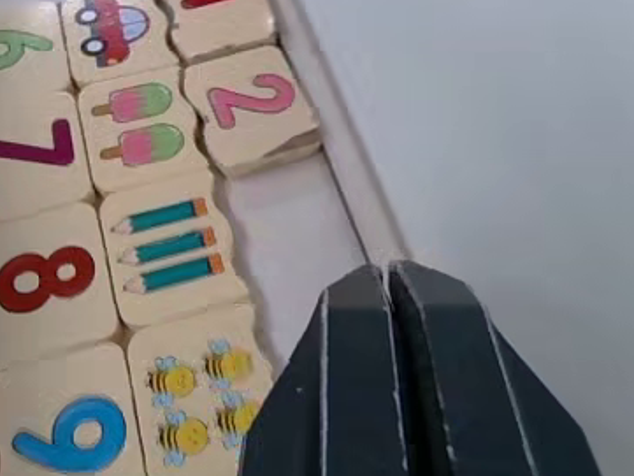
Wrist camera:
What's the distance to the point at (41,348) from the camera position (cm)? 14.3 cm
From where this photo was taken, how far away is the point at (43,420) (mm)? 136 mm
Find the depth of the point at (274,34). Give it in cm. 18.8 cm
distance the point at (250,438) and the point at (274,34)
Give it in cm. 14.3 cm
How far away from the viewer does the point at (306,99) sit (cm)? 18.0 cm
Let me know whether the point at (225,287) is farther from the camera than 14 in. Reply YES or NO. NO
